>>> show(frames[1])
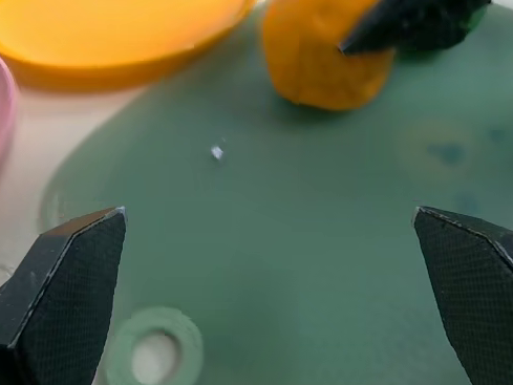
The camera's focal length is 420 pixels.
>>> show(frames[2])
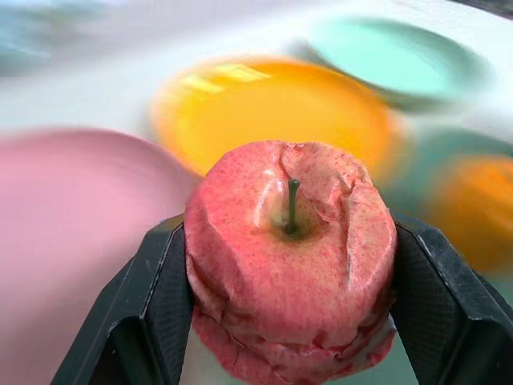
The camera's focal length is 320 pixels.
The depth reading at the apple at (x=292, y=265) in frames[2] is 2.7 inches.
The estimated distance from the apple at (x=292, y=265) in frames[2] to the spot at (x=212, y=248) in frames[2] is 0.7 inches.
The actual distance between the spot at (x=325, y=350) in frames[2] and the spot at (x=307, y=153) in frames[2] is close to 2.1 inches.
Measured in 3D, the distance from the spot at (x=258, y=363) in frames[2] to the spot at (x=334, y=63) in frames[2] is 14.3 inches.
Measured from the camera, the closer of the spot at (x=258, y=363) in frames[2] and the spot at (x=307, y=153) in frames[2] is the spot at (x=258, y=363) in frames[2].
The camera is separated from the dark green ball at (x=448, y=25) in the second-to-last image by 6.9 inches.
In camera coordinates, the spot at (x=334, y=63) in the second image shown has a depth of 14.5 inches.
